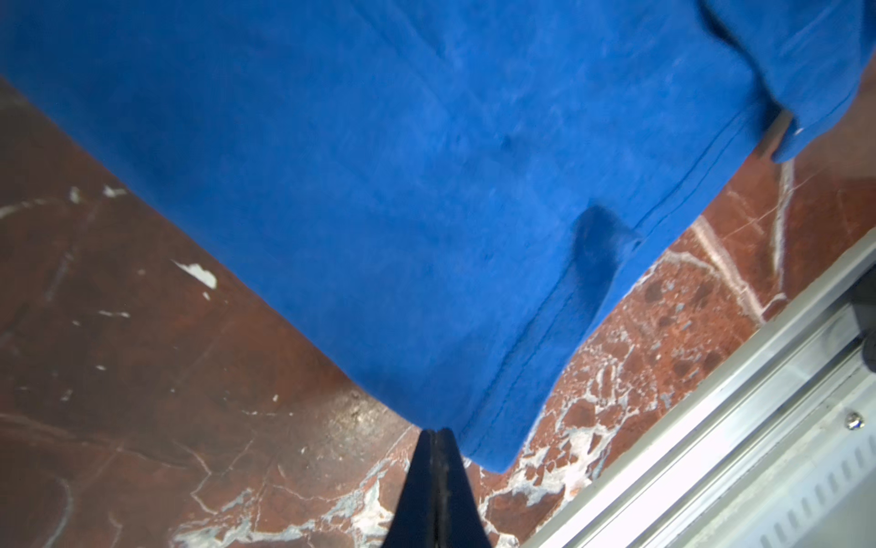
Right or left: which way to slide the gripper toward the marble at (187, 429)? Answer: left
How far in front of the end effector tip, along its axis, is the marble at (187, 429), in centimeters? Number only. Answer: 1.6
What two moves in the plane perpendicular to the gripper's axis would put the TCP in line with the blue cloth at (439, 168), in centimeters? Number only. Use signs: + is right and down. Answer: (0.3, -7.0)
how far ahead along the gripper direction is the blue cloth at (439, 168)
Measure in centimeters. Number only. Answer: 5.1
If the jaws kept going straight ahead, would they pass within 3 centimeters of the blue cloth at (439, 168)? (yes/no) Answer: No.
